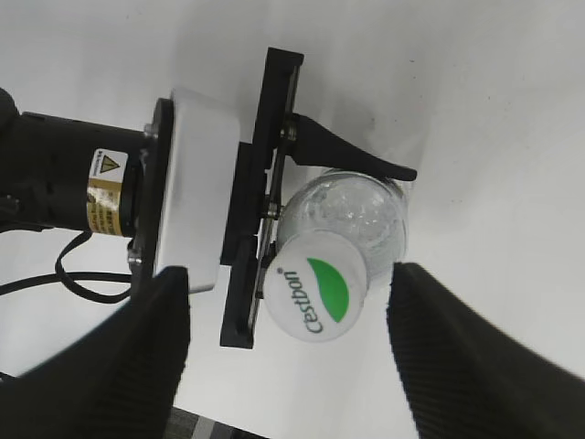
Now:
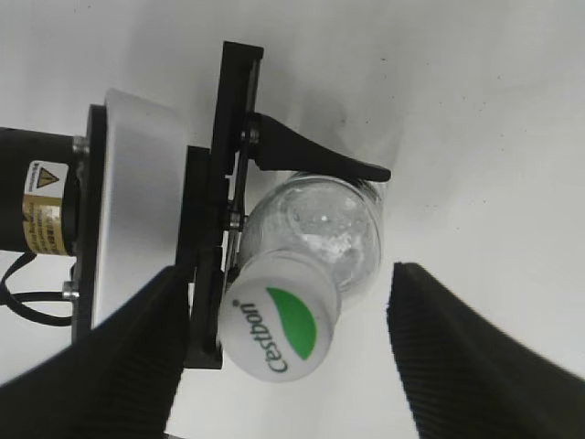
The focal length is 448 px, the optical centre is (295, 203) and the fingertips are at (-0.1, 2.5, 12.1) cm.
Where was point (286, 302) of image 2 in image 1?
[324, 271]
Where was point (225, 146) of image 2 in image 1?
[265, 143]
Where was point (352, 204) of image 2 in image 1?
[380, 200]
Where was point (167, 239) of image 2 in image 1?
[219, 219]
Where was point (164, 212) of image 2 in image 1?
[218, 191]
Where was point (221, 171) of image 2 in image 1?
[261, 165]
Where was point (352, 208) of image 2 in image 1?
[379, 204]
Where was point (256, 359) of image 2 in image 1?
[295, 321]
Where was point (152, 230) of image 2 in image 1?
[207, 208]
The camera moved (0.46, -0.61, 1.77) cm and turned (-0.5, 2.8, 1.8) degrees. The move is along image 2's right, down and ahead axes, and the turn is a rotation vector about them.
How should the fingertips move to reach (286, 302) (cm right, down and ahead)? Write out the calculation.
Match in image 1: (324, 271)
Lens distortion: small
With the camera's turn undone = (324, 271) rotated by (0.5, -2.8, -1.8) degrees = (304, 266)
Disparity in y = 266 - 302 = -36 px
Pixels from centre = 266 - 203 = 63 px
Depth = (focal length * move down - pixels from centre * move ahead) / disparity = (448 * (-0.61) - 63 * 1.77) / (-36) = (-273.28 - 111.51) / (-36) = -384.79 / (-36) = 10.7 cm
Right of the camera = (x - centre x) * depth / focal length = (286 - 295) * 10.7 / 448 = -0.2 cm
Down from the camera = (y - centre y) * depth / focal length = (302 - 203) * 10.7 / 448 = 2.4 cm
Offset = (right, down, depth) - fingertips = (-0.2, 2.4, 10.7) - (-0.1, 2.5, 12.1) = (-0.1, -0.1, -1.4) cm
Is that point where the fingertips would close? yes
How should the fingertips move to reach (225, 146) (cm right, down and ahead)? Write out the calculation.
Match in image 1: (265, 143)
Lens distortion: small
With the camera's turn undone = (265, 143) rotated by (0.5, -2.8, -1.8) degrees = (241, 140)
Disparity in x = 241 - 225 = 16 px
Pixels from centre = 241 - 295 = -54 px
Depth = (focal length * move right - pixels from centre * move ahead) / disparity = (448 * 0.46 - (-54) * 1.77) / 16 = (206.08 - (-95.58)) / 16 = 301.66 / 16 = 18.9 cm
Right of the camera = (x - centre x) * depth / focal length = (225 - 295) * 18.9 / 448 = -3.0 cm
Down from the camera = (y - centre y) * depth / focal length = (146 - 203) * 18.9 / 448 = -2.4 cm
Offset = (right, down, depth) - fingertips = (-3.0, -2.4, 18.9) - (-0.1, 2.5, 12.1) = (-2.9, -4.9, 6.8) cm
Is that point where the fingertips would close? no
